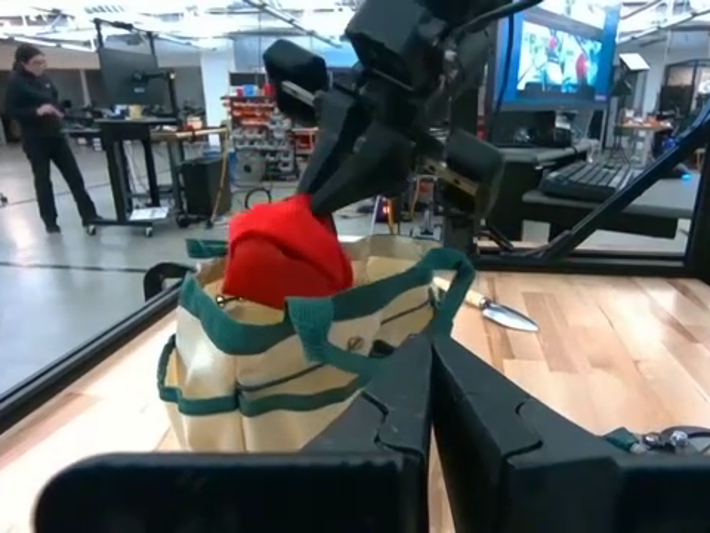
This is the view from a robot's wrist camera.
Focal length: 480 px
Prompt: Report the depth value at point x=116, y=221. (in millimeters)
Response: ~3398 mm

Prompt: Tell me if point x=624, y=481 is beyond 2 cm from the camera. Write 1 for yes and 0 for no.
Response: 1

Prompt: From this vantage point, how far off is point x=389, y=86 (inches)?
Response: ~11.1 in

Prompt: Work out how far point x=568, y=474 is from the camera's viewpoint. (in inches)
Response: ~1.7 in

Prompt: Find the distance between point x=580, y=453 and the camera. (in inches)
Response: ~2.2 in

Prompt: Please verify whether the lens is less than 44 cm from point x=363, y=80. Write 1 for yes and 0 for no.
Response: 1

